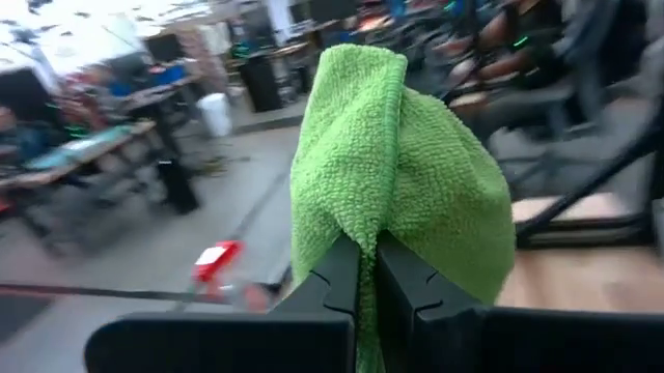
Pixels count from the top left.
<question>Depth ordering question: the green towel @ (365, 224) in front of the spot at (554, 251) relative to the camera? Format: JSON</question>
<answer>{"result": true}</answer>
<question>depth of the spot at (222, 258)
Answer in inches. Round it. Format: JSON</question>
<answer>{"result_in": 19}</answer>
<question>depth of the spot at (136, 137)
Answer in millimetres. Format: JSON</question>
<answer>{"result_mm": 3641}</answer>
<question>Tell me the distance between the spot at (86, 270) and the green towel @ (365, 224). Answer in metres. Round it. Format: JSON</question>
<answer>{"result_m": 3.60}</answer>
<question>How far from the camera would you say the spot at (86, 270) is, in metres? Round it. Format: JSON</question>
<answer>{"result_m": 2.89}</answer>
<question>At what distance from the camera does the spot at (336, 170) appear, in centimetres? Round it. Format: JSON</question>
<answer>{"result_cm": 10}</answer>
